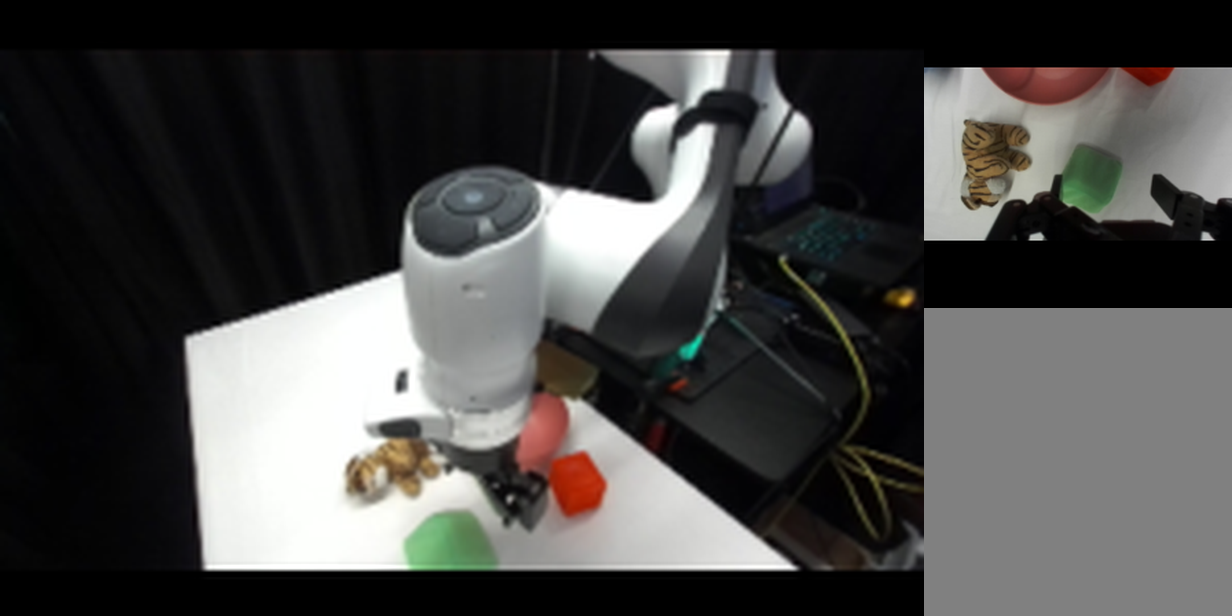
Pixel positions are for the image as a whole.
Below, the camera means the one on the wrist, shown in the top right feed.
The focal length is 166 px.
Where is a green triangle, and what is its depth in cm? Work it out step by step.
Location: (1091, 178)
Edges: (1064, 168), (1115, 189)
Apparent size = √((1115 − 1064)² + (189 − 168)²) = 55 px
True size ≈ 7.6 cm
Depth = focal length × true size ÷ apparent size = 166 × 7.6 ÷ 55 = 22.9 cm
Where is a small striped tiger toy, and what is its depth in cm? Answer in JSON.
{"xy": [989, 161], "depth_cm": 21.9}
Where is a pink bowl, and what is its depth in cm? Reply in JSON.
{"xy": [1044, 83], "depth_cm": 23.7}
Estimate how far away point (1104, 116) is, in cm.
24.9
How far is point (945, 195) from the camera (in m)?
0.299
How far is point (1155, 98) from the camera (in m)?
0.239
